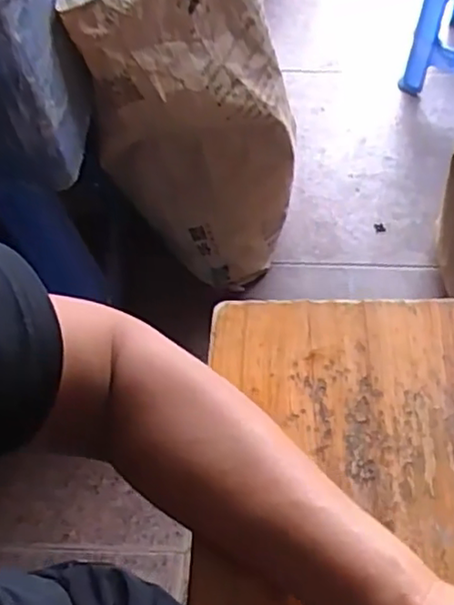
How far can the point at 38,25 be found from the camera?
0.77 metres

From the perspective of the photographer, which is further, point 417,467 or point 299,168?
point 299,168

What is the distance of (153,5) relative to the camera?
2.908ft

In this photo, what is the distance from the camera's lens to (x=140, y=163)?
3.633 feet

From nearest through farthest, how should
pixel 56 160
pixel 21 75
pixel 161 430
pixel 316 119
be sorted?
pixel 161 430
pixel 21 75
pixel 56 160
pixel 316 119

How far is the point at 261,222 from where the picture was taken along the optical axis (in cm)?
125.7

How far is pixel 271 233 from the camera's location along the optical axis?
50.62 inches

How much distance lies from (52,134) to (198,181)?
37.5cm

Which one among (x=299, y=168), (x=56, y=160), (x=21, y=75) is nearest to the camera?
(x=21, y=75)

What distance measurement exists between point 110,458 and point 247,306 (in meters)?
0.13

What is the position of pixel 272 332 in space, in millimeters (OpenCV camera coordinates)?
(28, 19, 388)

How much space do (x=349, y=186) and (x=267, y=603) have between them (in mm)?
1250

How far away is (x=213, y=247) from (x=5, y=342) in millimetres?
999

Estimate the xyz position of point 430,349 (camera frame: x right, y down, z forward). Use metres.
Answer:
(0.121, 0.028, 0.368)

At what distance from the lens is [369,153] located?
147.0 centimetres

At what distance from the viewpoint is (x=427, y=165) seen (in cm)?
145.0

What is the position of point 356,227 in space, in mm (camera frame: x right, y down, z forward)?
(282, -159, 1387)

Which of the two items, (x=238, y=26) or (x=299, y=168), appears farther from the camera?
(x=299, y=168)

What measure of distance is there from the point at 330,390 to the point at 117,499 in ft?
2.71

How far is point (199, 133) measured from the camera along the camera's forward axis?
1083 millimetres

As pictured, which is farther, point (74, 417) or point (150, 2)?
point (150, 2)

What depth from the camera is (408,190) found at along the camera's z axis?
144.6 cm

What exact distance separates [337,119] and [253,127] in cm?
54.8
